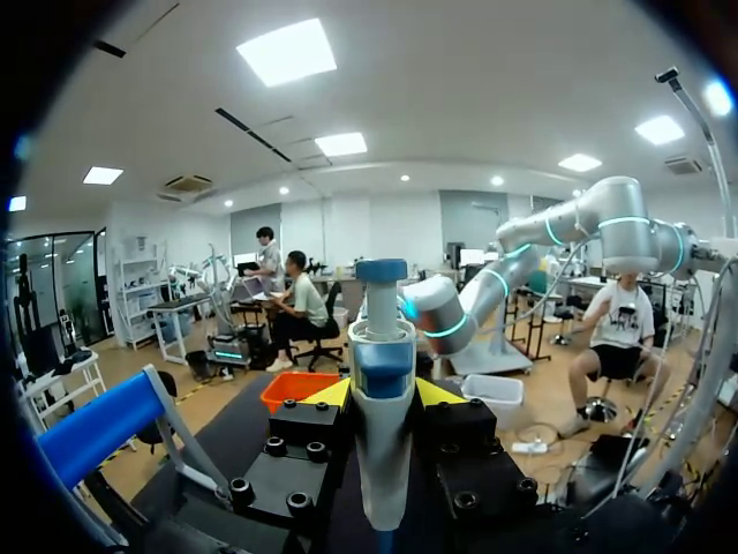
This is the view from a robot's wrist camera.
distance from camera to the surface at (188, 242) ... 4.16 m
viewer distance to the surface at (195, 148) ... 1.90 m
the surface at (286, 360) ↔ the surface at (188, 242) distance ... 4.14 m
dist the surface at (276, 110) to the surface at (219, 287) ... 2.09 m
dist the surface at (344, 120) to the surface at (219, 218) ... 4.85 m
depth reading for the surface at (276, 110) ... 1.72 m
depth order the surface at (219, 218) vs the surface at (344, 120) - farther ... the surface at (219, 218)
